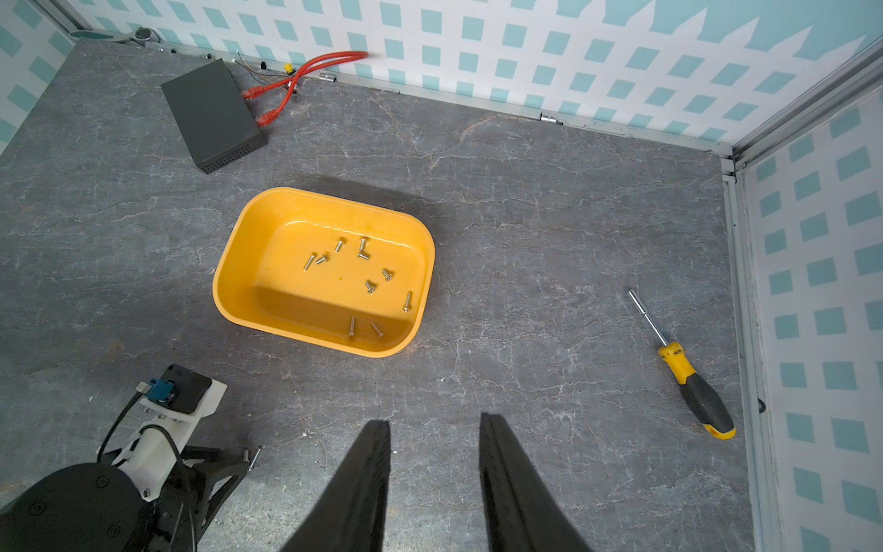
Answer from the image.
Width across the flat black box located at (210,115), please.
It's about 10.2 centimeters across.

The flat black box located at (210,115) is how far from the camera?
Somewhere near 46.7 centimeters.

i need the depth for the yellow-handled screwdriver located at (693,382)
The depth is 37.3 centimeters.

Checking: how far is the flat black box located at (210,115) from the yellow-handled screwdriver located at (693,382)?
It comes to 74.3 centimeters.

